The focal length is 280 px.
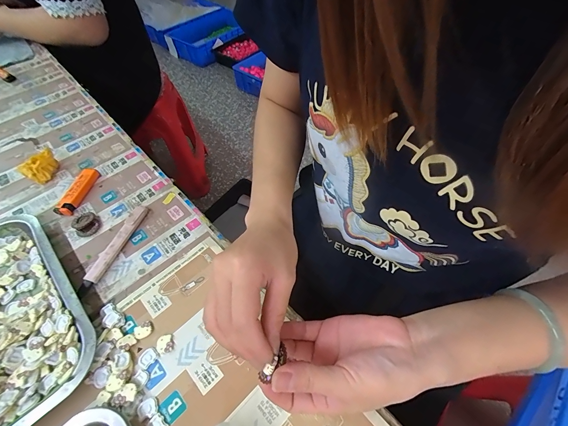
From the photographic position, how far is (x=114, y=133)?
1.623 ft

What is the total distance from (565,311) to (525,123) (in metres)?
0.212

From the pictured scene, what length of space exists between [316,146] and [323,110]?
4.0cm

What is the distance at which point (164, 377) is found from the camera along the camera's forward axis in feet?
0.874

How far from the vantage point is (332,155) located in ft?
0.729

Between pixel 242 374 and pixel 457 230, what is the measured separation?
0.225 metres

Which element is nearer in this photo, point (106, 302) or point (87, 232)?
point (106, 302)

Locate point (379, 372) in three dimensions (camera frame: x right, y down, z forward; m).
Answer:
(0.064, 0.107, 0.186)

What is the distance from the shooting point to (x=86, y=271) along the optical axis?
1.100ft

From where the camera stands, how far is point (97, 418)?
23.3cm

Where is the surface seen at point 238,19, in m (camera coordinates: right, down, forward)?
(-0.046, -0.196, 0.282)

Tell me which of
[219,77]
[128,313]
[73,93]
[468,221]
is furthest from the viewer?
[219,77]

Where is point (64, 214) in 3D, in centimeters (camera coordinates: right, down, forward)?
(-30.2, 0.2, 38.2)

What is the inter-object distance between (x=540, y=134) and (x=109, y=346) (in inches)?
14.23

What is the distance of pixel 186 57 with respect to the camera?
7.142 feet

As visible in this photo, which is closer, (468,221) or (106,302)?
(468,221)

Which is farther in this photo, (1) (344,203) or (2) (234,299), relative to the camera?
(1) (344,203)

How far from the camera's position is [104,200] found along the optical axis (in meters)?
0.403

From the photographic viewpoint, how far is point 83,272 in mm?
338

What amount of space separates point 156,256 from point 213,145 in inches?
53.13

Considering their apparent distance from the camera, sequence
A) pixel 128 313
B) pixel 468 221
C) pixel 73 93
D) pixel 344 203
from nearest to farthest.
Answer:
pixel 468 221, pixel 344 203, pixel 128 313, pixel 73 93

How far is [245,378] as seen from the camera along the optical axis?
0.263m

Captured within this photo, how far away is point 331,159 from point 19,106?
66.5cm
